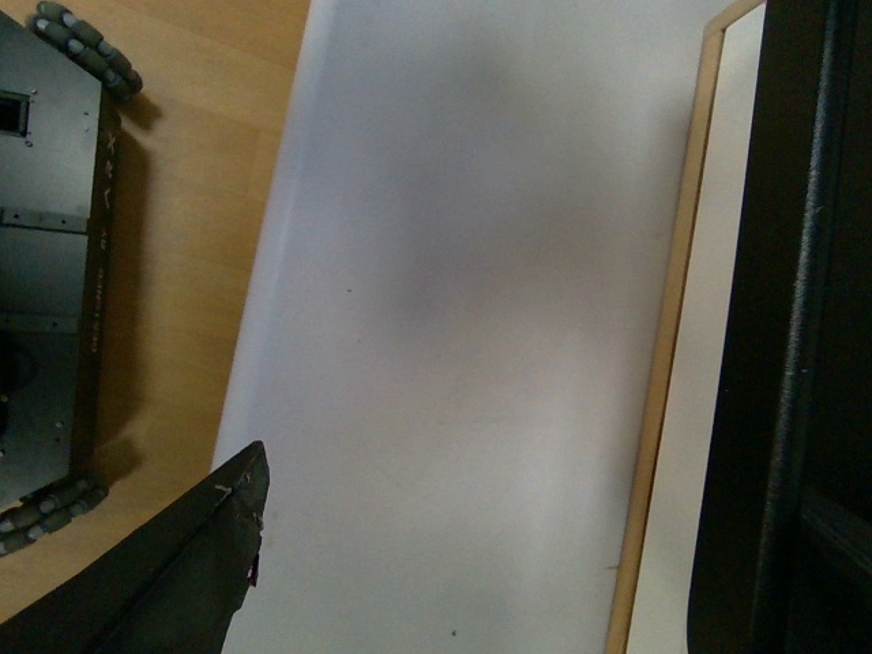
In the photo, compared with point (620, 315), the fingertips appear lower.
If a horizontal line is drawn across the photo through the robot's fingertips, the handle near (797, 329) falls above it.
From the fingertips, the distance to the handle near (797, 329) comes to 5.6 centimeters.
